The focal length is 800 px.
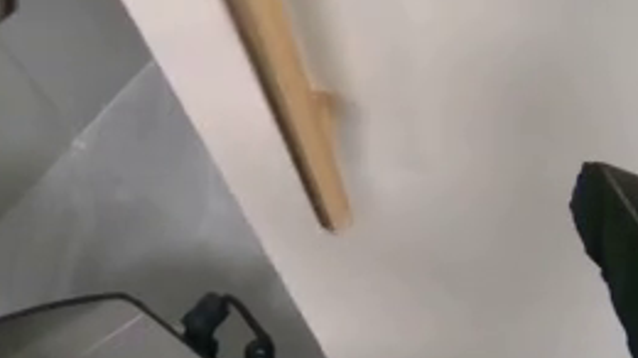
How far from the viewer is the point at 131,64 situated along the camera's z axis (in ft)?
3.41

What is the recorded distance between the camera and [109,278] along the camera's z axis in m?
0.92

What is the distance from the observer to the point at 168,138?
3.250 ft

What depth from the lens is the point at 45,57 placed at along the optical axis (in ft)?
3.01

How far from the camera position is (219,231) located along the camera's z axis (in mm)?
916

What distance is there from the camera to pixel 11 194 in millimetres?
988

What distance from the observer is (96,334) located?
28.98 inches

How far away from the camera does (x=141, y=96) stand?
103.0 centimetres

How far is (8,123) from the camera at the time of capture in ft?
3.05
